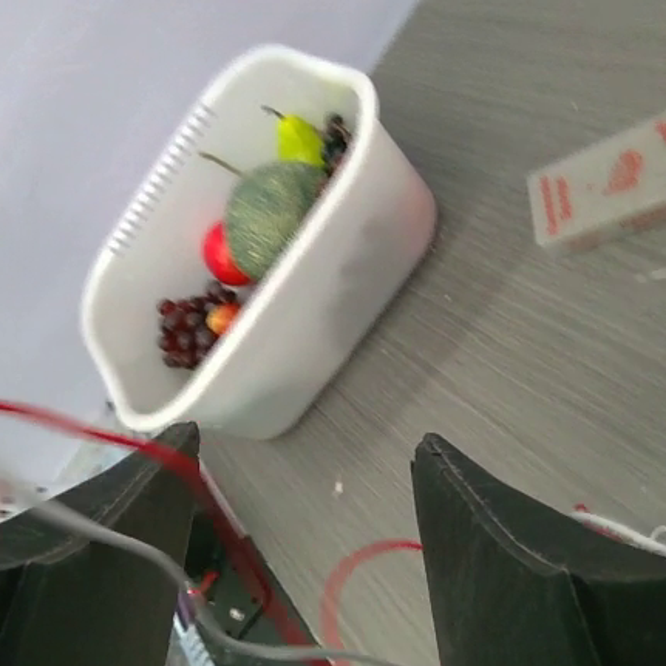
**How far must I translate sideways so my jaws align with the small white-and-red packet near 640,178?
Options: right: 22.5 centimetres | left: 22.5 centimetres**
right: 22.5 centimetres

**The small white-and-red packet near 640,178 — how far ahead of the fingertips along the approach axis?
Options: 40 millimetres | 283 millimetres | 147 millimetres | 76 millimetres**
283 millimetres

